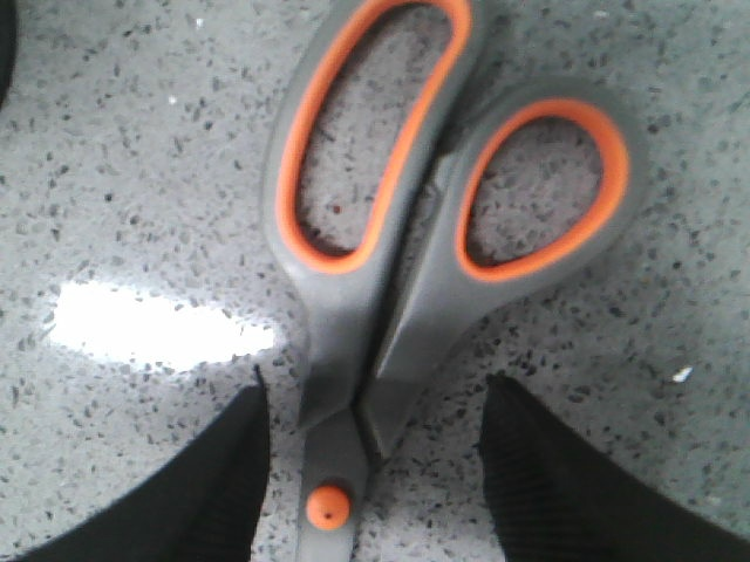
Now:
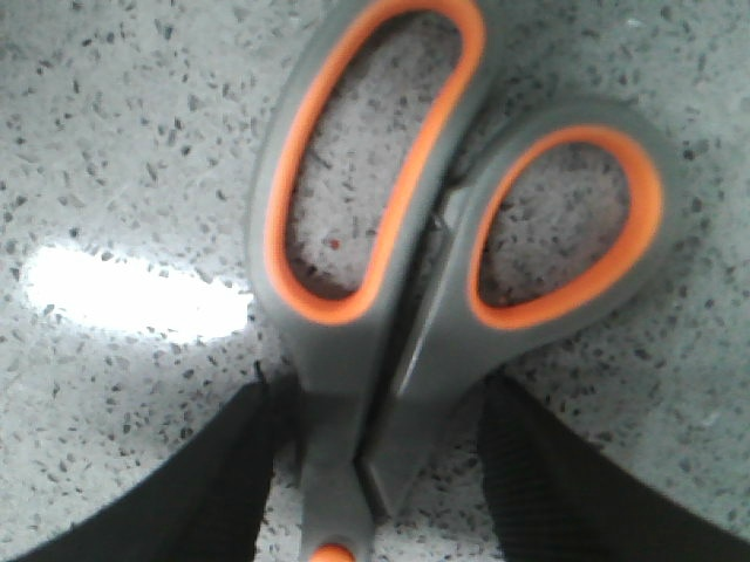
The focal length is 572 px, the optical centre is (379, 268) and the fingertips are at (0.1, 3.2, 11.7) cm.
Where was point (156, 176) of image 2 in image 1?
[181, 148]
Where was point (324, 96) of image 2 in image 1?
[328, 75]
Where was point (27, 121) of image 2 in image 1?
[73, 100]
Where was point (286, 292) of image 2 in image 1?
[294, 246]
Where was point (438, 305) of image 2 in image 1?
[429, 259]
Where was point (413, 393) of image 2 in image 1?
[405, 344]
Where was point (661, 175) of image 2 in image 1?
[629, 144]
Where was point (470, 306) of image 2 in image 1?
[458, 260]
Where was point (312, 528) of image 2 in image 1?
[312, 472]
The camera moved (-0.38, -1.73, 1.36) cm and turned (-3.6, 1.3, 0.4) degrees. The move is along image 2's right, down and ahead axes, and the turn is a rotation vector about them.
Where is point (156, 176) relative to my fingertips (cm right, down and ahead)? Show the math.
Same point in image 1: (181, 148)
Lens distortion: small
With the camera's turn undone = (181, 148) rotated by (3.6, -1.3, -0.4) degrees = (162, 110)
Disparity in y = 110 - 176 = -66 px
Pixels from centre = 110 - 268 = -158 px
Depth = (focal length * move down - pixels from centre * move ahead) / disparity = (572 * (-1.73) - (-158) * 1.36) / (-66) = (-989.56 - (-214.88)) / (-66) = -774.68 / (-66) = 11.7 cm
Right of the camera = (x - centre x) * depth / focal length = (156 - 379) * 11.7 / 572 = -4.6 cm
Down from the camera = (y - centre y) * depth / focal length = (176 - 268) * 11.7 / 572 = -1.9 cm
Offset = (right, down, depth) - fingertips = (-4.6, -1.9, 11.7) - (0.1, 3.2, 11.7) = (-4.7, -5.1, 0.0) cm
Is that point where the fingertips would close? no
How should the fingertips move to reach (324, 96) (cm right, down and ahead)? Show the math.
Same point in image 1: (328, 75)
Lens distortion: small
With the camera's turn undone = (328, 75) rotated by (3.6, -1.3, -0.4) degrees = (312, 34)
Disparity in y = 34 - 96 = -62 px
Pixels from centre = 34 - 268 = -234 px
Depth = (focal length * move down - pixels from centre * move ahead) / disparity = (572 * (-1.73) - (-234) * 1.36) / (-62) = (-989.56 - (-318.24)) / (-62) = -671.32 / (-62) = 10.8 cm
Right of the camera = (x - centre x) * depth / focal length = (324 - 379) * 10.8 / 572 = -1.0 cm
Down from the camera = (y - centre y) * depth / focal length = (96 - 268) * 10.8 / 572 = -3.2 cm
Offset = (right, down, depth) - fingertips = (-1.0, -3.2, 10.8) - (0.1, 3.2, 11.7) = (-1.1, -6.4, -0.9) cm
Is that point where the fingertips would close? no
